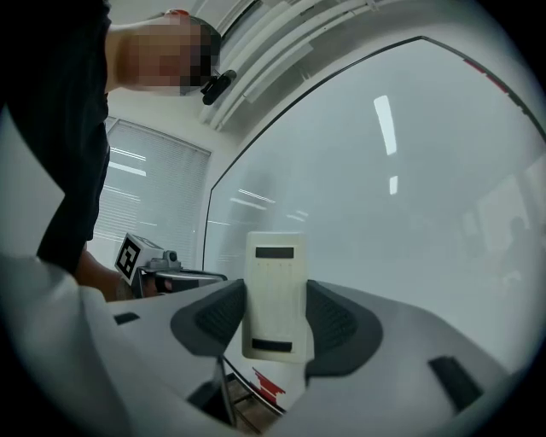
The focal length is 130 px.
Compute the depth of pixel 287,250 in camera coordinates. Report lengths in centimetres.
10.0 centimetres
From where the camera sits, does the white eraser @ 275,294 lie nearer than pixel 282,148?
yes
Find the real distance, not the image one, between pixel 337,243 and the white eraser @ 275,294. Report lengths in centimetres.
13.7 centimetres
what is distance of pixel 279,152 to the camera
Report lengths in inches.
13.4 inches
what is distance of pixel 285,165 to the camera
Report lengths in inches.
12.2 inches
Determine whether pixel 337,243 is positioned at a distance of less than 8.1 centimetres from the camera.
no
